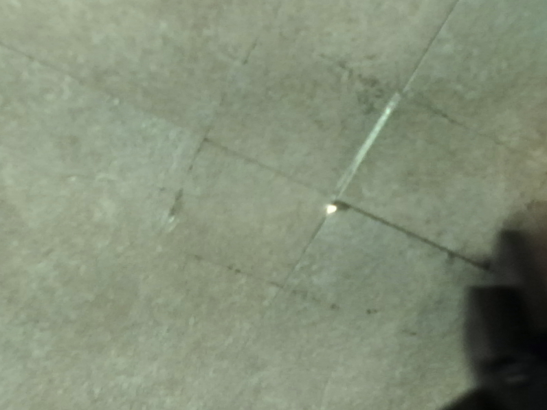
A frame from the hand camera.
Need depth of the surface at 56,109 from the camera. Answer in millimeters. 140 millimeters
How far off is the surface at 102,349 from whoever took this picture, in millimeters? 166 millimeters
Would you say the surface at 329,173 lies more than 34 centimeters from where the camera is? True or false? false
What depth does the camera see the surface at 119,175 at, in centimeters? 14.7 centimeters
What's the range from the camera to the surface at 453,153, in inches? 5.9 inches
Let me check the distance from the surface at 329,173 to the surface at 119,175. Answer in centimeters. 4.1 centimeters
